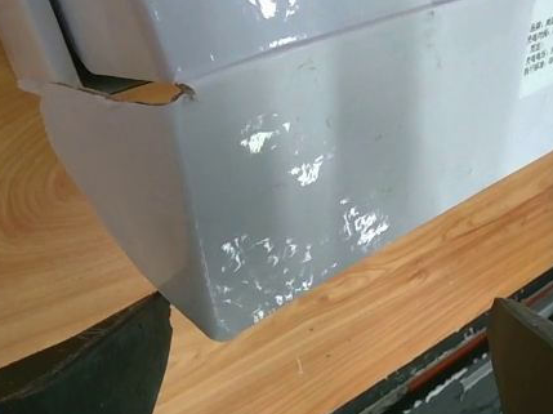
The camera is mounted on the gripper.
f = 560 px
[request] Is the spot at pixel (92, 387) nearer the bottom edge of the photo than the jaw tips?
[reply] Yes.
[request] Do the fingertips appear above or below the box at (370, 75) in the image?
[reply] Below.
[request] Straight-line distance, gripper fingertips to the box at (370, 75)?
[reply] 6.1 cm.
